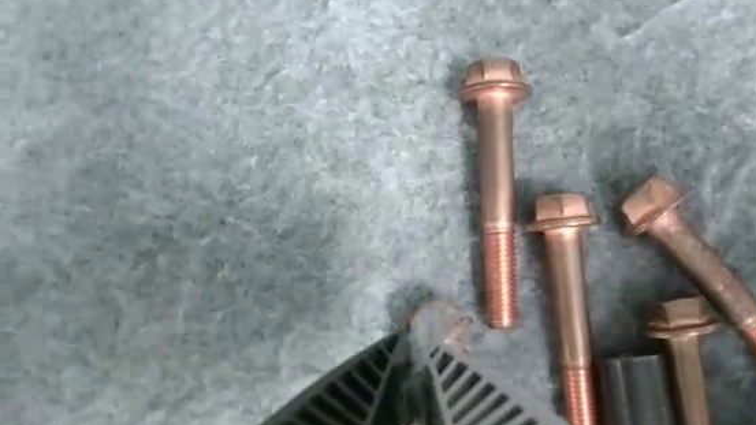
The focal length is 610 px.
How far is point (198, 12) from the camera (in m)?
0.19
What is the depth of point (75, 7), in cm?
19.5
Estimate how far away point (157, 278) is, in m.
0.18
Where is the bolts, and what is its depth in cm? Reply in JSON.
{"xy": [495, 174], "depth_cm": 17.1}
